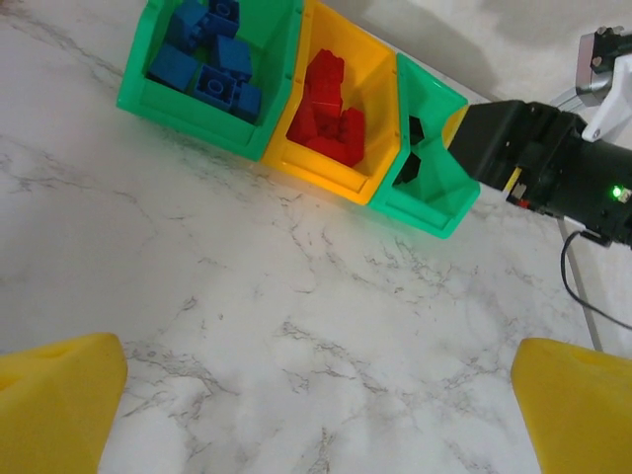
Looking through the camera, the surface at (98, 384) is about 8.5 centimeters away.
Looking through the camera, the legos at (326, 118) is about 41.0 centimeters away.
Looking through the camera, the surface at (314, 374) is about 33.4 centimeters away.
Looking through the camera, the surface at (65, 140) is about 29.0 centimeters away.
